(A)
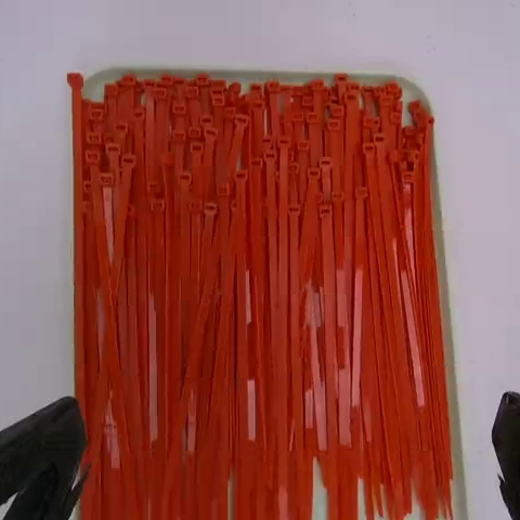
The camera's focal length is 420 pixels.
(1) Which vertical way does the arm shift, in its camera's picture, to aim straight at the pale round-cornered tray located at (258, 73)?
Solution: Up from the camera's view.
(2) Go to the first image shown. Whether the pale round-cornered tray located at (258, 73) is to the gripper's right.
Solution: no
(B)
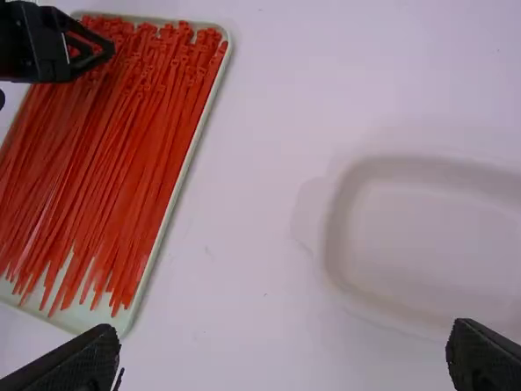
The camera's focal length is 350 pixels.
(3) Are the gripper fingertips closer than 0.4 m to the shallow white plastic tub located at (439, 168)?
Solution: yes
